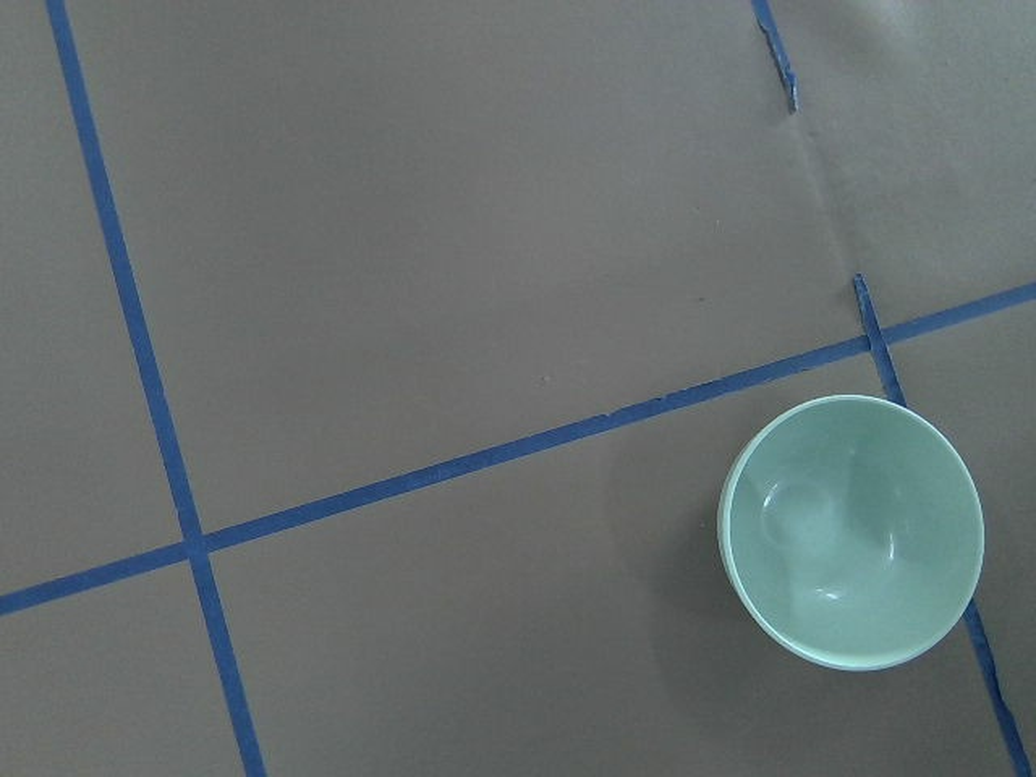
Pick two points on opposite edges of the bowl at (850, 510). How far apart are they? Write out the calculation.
Real span ≈ 13.5 cm
Edges: (761, 624), (945, 440)
Apparent span = sqrt((945 - 761)^2 + (624 - 440)^2) = 260 px
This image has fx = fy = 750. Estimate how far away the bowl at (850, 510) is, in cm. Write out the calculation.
Distance = focal length * real span / apparent span = 750 * 13.5 / 260 = 38.9 cm
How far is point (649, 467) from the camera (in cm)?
42.6
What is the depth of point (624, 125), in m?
0.45
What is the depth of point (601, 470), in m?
0.42
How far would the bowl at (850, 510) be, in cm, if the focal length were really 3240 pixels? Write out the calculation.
Distance = focal length * real span / apparent span = 3240 * 13.5 / 260 = 168.2 cm
